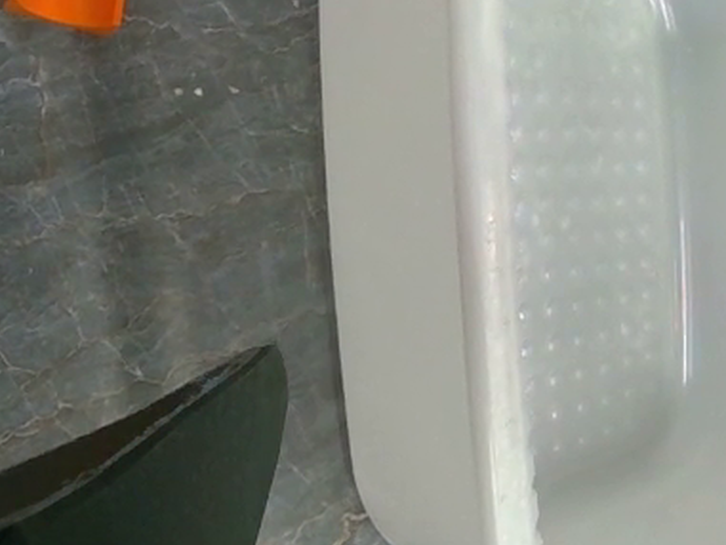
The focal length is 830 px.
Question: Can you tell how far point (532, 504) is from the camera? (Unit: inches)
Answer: around 8.5 in

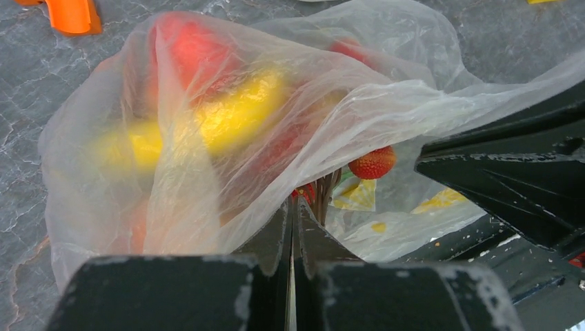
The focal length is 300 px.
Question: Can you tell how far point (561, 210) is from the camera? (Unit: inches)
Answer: around 5.5 in

